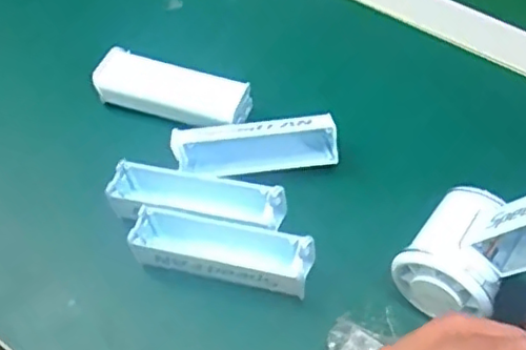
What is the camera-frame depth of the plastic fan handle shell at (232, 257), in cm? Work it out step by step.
Edges: (130, 230), (311, 269)
True span parallel to the image plane ≈ 10.6 cm
Apparent span = sqrt((311 - 130)^2 + (269 - 230)^2) = 185 px
Focal length ≈ 670 px
Depth = focal length * true span / apparent span = 670 * 10.6 / 185 = 38.4 cm
